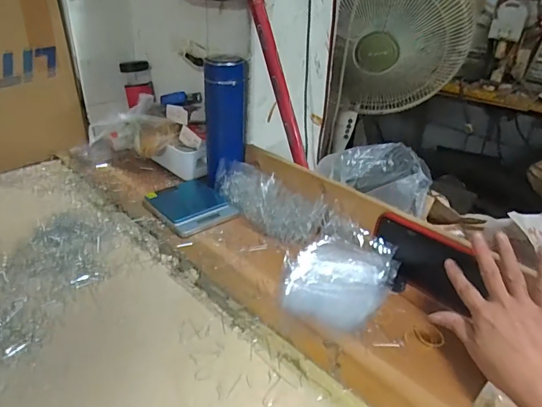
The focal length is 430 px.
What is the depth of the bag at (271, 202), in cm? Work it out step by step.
Endpoints: (216, 173), (320, 233)
Actual span ~ 19.2 cm
Span in the image = sqrt((320 - 216)**2 + (233 - 173)**2) = 120 px
Distance = focal length * actual span / span in the image = 430 * 19.2 / 120 = 68.8 cm
